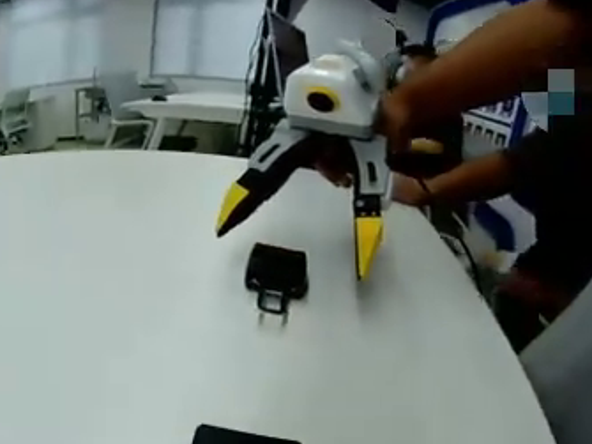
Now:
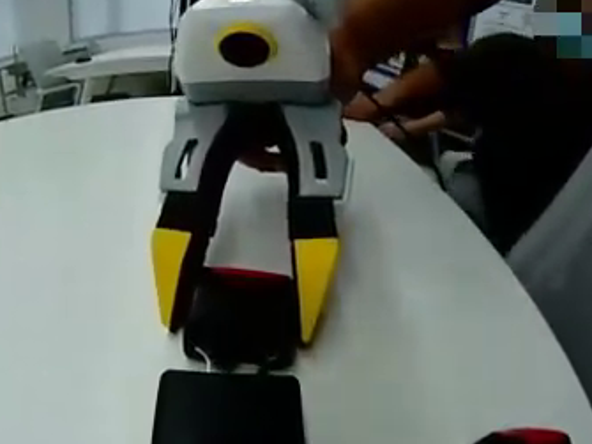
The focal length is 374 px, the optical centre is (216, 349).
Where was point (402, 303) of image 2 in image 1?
[412, 385]
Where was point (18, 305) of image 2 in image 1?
[79, 330]
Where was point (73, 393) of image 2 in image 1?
[118, 415]
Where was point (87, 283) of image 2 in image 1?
[143, 325]
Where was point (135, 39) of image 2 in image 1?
[210, 85]
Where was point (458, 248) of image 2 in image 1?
[476, 340]
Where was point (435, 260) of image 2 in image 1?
[452, 350]
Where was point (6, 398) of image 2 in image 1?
[58, 407]
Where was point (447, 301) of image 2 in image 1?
[455, 389]
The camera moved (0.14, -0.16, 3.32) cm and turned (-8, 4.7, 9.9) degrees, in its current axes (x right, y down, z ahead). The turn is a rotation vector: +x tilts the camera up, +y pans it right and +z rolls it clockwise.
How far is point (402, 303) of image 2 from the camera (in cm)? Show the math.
In image 1: (412, 385)
Lens distortion: too large to triangulate
Depth by eye ~ 20.6 cm
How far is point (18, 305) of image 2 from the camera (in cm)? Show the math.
In image 1: (79, 330)
Lens distortion: too large to triangulate
Depth by eye ~ 20.2 cm
